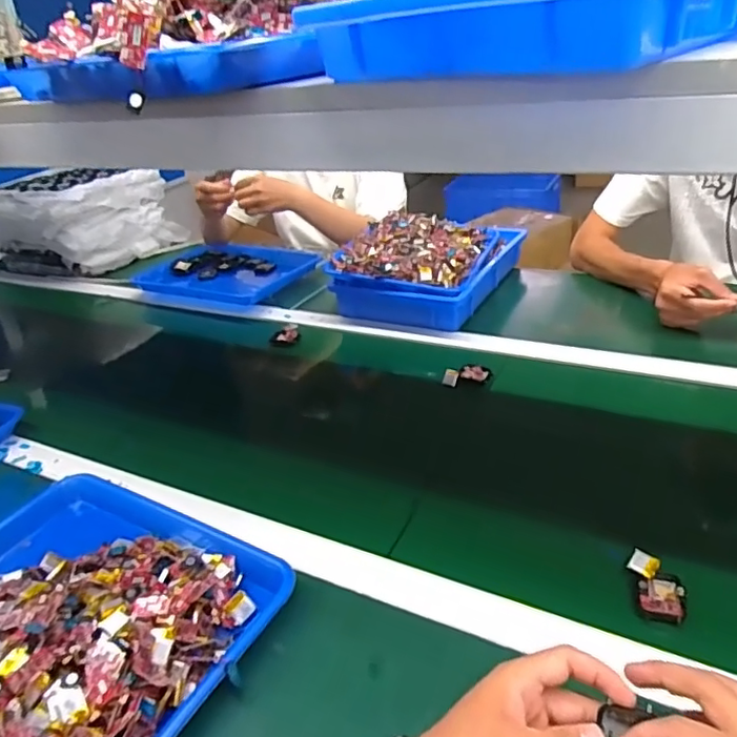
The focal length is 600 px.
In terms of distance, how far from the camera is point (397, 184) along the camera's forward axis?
1227mm

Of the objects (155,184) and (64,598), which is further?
(155,184)

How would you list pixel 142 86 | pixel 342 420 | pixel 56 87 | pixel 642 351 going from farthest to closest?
1. pixel 342 420
2. pixel 642 351
3. pixel 56 87
4. pixel 142 86

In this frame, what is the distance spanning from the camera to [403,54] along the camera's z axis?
1.068 ft

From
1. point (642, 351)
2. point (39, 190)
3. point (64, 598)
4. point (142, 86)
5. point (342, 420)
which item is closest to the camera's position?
point (142, 86)

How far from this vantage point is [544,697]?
39.6 cm

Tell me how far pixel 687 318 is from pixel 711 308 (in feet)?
0.106

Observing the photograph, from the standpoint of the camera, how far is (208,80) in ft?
1.154

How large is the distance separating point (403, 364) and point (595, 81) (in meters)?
0.760

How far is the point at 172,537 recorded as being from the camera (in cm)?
60.4

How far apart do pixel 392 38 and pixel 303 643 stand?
0.448 m

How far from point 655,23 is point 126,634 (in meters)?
0.531

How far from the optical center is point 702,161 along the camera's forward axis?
292 millimetres

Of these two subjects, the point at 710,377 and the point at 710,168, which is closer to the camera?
the point at 710,168

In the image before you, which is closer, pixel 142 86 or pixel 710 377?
pixel 142 86

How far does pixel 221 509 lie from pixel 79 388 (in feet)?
3.101

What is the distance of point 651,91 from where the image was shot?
28.3 centimetres

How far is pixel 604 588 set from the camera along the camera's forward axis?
52.9 centimetres

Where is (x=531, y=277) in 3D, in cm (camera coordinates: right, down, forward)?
(31.0, -18.0, 111.4)

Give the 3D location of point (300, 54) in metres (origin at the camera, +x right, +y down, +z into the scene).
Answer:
(-0.047, -0.221, 0.401)

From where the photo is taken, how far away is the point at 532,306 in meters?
1.013

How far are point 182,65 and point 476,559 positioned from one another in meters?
0.487

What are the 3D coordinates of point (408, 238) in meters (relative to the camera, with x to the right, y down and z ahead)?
(0.073, -0.240, 1.058)
